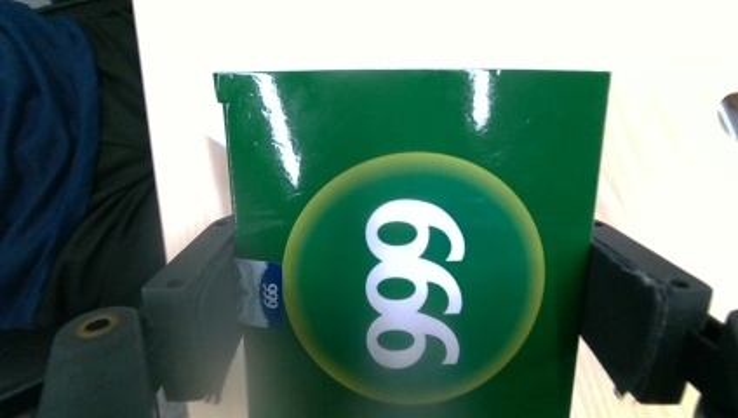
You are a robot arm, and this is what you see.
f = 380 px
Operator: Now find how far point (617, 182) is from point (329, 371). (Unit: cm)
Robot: 32.4 cm
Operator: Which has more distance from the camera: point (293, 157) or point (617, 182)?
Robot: point (617, 182)
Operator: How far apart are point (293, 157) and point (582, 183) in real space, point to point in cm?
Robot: 5.8 cm
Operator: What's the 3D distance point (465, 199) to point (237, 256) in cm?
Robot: 4.9 cm
